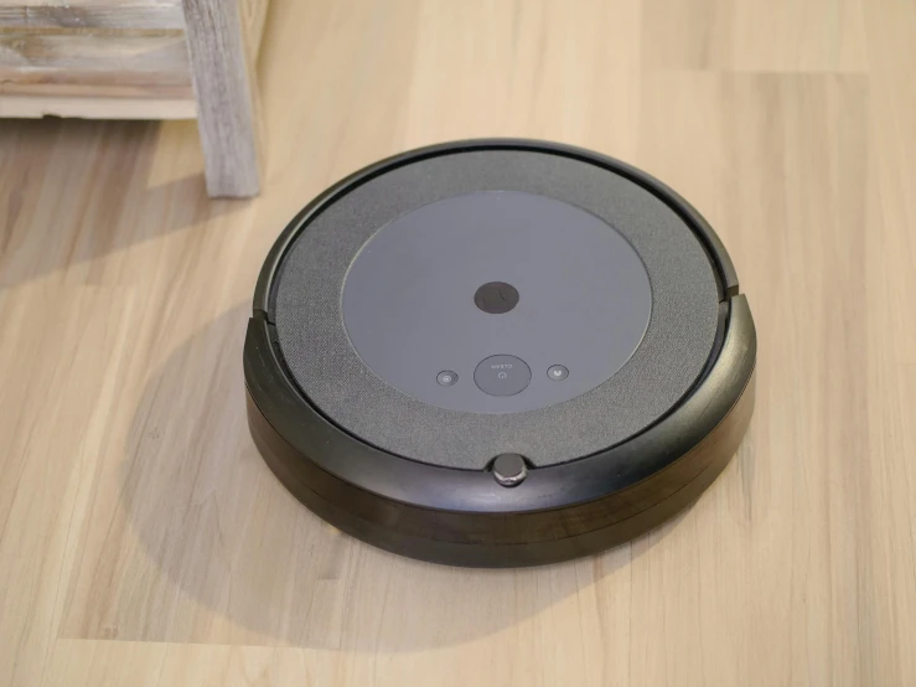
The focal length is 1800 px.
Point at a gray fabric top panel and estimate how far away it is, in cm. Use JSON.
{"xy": [497, 429], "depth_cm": 116.0}
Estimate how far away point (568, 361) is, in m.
1.201
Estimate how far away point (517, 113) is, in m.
1.511
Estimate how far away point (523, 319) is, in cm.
122.8
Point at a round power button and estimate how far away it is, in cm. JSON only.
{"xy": [502, 376], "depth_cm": 119.4}
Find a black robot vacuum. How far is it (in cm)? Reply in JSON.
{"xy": [497, 352], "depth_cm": 120.8}
